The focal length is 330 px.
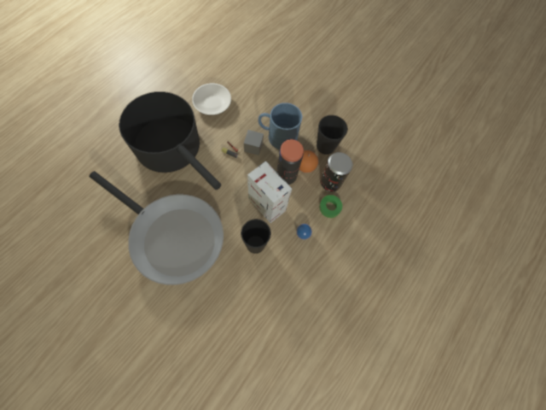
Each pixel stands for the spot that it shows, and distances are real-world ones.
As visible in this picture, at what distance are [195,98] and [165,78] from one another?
0.143 meters

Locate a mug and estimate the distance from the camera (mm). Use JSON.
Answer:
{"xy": [283, 120], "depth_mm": 1011}

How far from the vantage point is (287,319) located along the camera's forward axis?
832 millimetres

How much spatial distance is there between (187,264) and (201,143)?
0.371 meters

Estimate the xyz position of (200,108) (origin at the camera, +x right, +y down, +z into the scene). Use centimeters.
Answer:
(-22.9, -30.4, 103.5)

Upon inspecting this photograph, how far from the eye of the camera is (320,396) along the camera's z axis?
0.773 m

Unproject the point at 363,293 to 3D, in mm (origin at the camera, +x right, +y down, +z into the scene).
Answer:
(236, 232, 866)

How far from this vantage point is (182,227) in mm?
898

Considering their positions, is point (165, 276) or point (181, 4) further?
point (181, 4)

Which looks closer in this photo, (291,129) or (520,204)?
(291,129)

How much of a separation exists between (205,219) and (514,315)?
86.2cm

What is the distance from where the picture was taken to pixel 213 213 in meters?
0.881

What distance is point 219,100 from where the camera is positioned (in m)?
1.059

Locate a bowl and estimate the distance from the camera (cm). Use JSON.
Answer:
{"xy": [212, 98], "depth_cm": 105.9}

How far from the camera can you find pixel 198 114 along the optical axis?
1.039 m

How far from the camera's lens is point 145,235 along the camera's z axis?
0.883 m

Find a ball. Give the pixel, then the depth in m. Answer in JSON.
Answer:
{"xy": [304, 231], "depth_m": 0.875}

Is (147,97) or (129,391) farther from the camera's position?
(147,97)

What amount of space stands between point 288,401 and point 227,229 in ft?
1.456

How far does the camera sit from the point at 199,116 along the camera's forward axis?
103.6cm

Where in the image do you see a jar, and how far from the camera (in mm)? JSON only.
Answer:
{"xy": [290, 161], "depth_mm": 834}
